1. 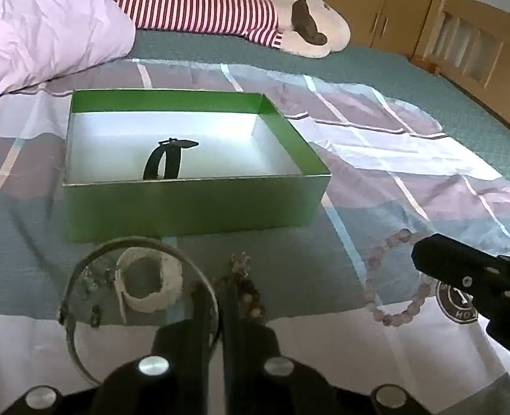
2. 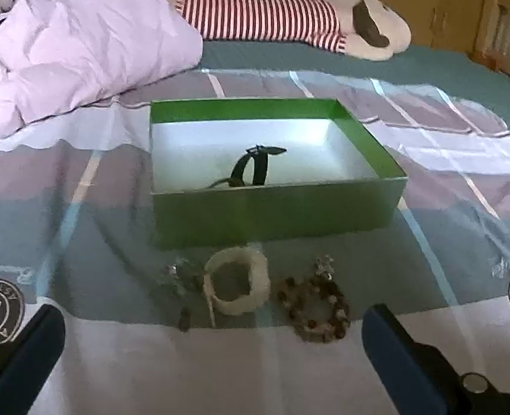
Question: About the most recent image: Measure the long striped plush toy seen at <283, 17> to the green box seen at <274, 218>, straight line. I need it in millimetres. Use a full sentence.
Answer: The 3D distance between the long striped plush toy seen at <283, 17> and the green box seen at <274, 218> comes to 867 millimetres.

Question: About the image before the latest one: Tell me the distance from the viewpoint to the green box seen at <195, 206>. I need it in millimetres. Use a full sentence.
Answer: The estimated depth of the green box seen at <195, 206> from the camera is 344 millimetres.

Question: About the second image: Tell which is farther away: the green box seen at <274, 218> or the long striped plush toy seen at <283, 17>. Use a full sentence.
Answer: Ranking the green box seen at <274, 218> and the long striped plush toy seen at <283, 17> by depth, the farther comes out as the long striped plush toy.

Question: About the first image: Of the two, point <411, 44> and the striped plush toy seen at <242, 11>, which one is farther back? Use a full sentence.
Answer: Comparing how far point <411, 44> and the striped plush toy seen at <242, 11> are from the camera, the farther is point <411, 44>.

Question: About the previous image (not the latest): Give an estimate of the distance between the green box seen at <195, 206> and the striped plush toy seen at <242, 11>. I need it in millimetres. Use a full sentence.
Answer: From the green box seen at <195, 206> to the striped plush toy seen at <242, 11> it is 882 millimetres.

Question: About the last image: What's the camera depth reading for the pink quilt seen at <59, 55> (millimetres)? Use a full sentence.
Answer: The z-distance from the camera to the pink quilt seen at <59, 55> is 529 millimetres.

